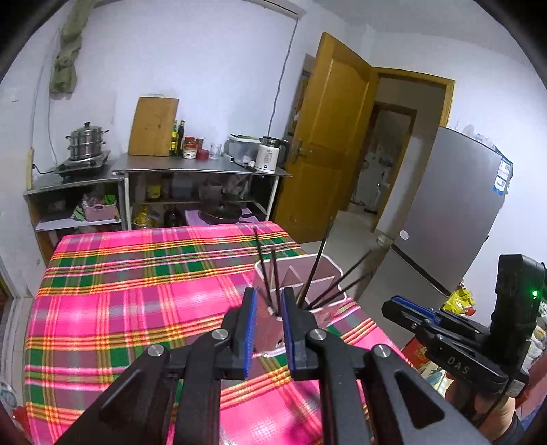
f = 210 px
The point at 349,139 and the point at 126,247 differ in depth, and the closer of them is the point at 126,247.
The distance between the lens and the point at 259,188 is 6 ft.
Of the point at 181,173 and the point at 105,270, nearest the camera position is the point at 105,270.
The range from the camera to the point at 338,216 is 10 ft.
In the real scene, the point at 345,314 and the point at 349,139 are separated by 6 ft, point to point.
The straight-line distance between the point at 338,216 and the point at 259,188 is 6 ft.
